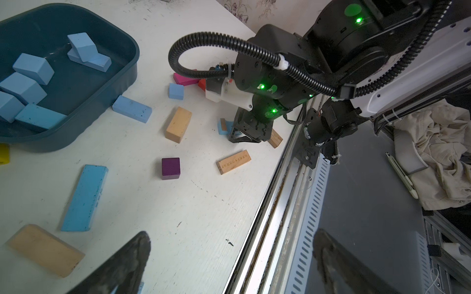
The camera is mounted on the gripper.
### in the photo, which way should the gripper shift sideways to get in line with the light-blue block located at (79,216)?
Left.

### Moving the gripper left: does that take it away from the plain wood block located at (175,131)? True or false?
False.

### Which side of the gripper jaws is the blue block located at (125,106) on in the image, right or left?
Left.

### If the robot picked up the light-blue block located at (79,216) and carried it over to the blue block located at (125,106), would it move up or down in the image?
Up.

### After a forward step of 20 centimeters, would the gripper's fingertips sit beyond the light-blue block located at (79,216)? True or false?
True.

